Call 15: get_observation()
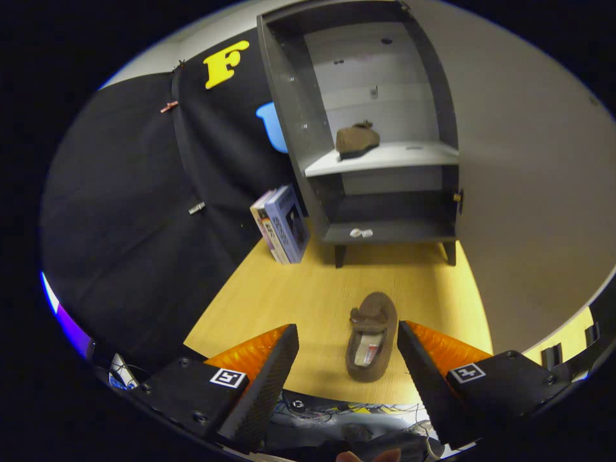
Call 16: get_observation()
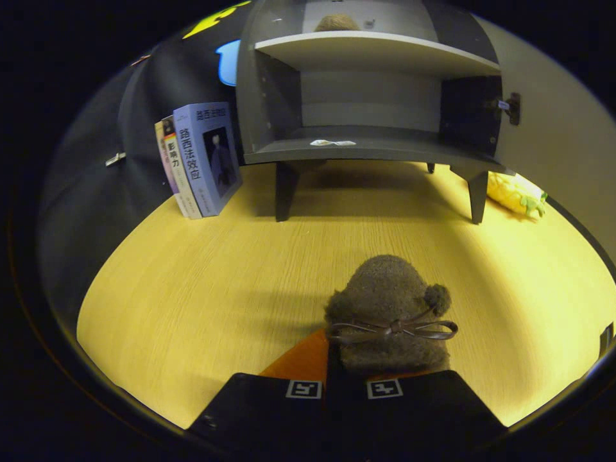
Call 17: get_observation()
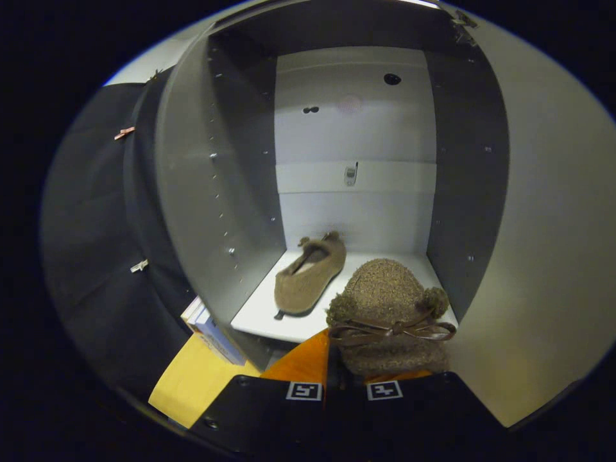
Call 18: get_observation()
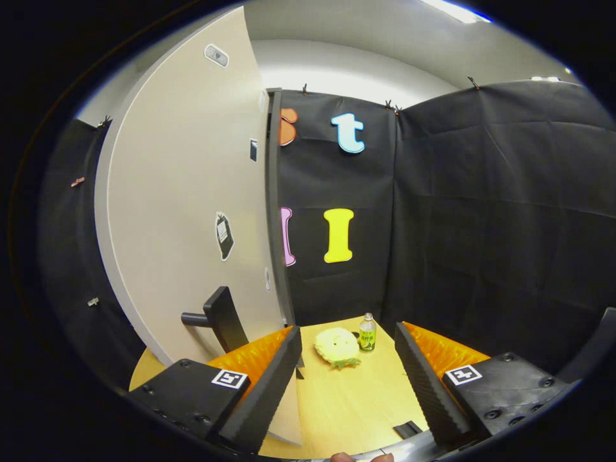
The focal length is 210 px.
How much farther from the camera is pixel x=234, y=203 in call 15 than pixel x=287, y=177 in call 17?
54.1 cm

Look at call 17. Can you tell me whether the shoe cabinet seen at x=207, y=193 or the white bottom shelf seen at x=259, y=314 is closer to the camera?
The shoe cabinet

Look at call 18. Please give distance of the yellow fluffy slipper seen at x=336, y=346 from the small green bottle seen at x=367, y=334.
12.3 cm

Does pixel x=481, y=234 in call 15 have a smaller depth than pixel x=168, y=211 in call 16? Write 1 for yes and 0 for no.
1

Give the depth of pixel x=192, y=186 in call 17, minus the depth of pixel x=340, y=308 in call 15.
-25.8 cm

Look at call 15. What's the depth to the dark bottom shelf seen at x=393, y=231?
48.8 cm

